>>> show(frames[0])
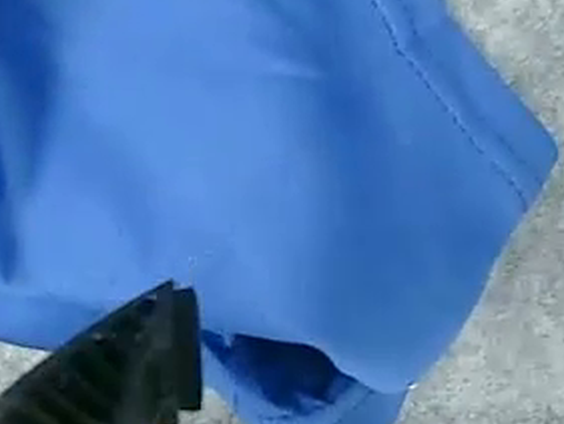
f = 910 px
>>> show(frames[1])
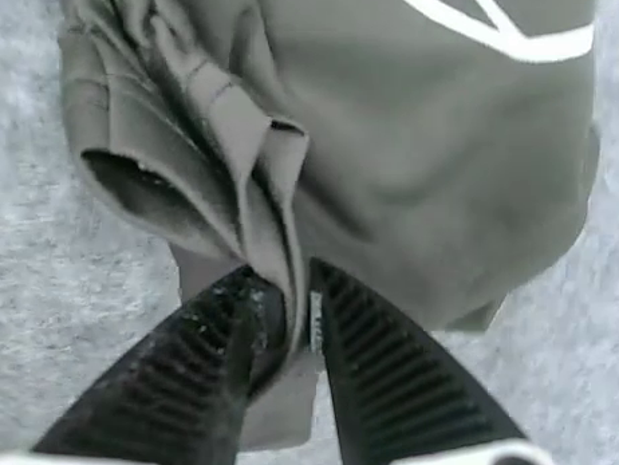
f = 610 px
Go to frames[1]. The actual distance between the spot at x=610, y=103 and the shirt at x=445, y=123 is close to 7 centimetres.
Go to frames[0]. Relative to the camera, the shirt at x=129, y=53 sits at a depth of 18 centimetres.
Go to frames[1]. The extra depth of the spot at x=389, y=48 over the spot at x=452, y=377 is 6 centimetres.
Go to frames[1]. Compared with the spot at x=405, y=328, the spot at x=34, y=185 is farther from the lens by 8 centimetres.
